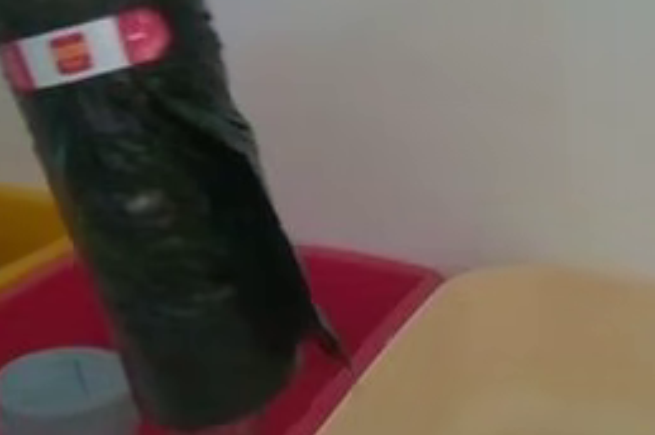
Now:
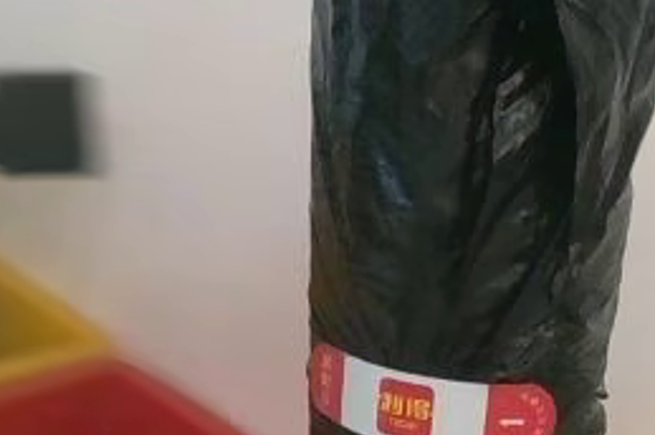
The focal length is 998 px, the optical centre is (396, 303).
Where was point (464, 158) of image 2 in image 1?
moved
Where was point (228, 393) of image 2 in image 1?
hidden
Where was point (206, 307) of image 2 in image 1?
hidden
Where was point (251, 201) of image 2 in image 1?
hidden
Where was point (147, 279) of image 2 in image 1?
hidden
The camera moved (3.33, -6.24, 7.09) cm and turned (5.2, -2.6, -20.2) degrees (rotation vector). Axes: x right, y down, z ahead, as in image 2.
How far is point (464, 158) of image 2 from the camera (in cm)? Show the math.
Same point in image 1: it moved, so can't triangulate
Depth by eye ~ 11.0 cm
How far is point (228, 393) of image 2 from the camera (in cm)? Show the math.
Same point in image 1: hidden, so can't triangulate
Depth by eye ~ 45.4 cm
